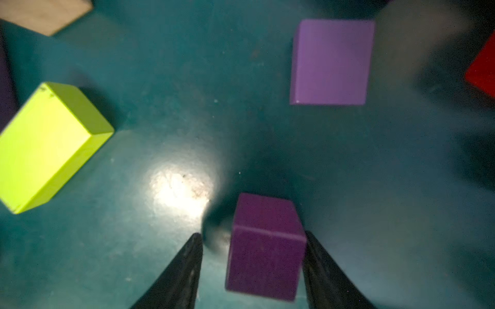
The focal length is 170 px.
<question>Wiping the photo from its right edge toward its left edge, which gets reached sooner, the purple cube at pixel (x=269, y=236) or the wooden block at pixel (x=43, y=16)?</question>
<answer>the purple cube</answer>
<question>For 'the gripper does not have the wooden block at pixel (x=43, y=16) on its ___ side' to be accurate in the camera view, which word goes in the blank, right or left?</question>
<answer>right</answer>
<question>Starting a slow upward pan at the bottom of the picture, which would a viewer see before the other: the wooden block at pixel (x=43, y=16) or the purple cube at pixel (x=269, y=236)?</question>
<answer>the purple cube</answer>
